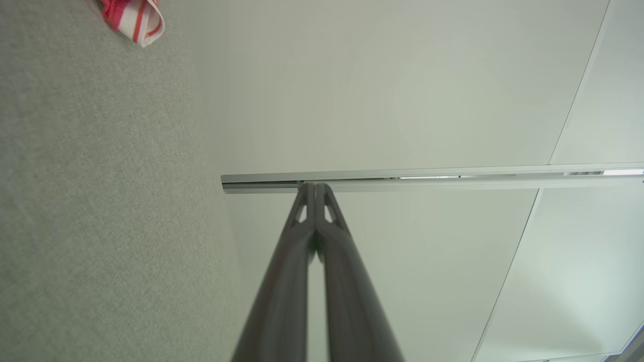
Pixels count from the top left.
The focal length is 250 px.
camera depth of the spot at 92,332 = 6.3 inches
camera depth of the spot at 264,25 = 22.9 inches
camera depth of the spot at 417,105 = 26.1 inches
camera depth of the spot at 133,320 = 7.8 inches
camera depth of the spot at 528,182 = 30.5 inches
